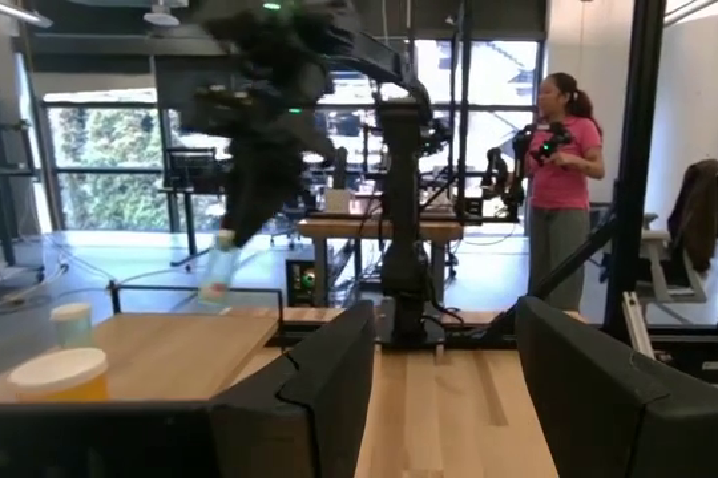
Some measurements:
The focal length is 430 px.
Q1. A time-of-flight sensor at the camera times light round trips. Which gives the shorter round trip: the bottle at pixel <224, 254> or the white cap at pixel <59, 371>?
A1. the white cap

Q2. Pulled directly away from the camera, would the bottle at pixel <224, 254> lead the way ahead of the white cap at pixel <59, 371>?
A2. yes

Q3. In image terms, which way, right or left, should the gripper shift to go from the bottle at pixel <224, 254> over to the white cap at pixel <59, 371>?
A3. left

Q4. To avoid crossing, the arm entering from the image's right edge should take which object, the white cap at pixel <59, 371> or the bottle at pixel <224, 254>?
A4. the bottle

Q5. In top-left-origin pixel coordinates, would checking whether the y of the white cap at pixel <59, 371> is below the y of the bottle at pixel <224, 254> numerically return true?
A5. no

